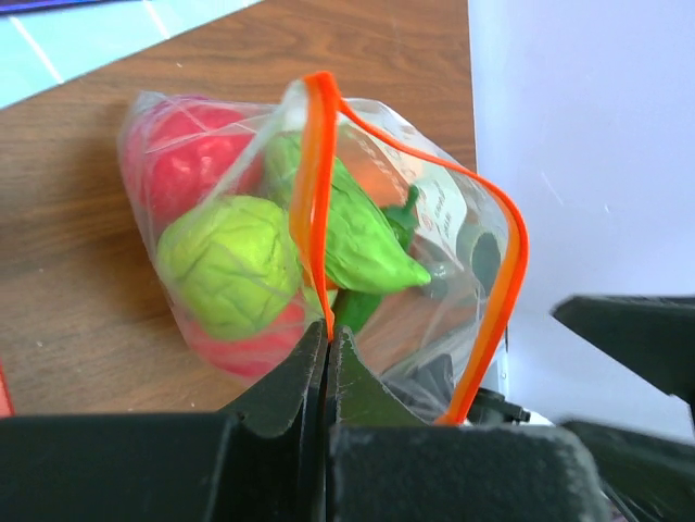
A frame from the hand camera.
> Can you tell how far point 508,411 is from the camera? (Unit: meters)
0.44 m.
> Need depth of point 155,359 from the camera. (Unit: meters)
0.32 m.
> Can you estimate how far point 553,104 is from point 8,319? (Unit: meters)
0.69 m.
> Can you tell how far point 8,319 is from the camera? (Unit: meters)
0.25 m.
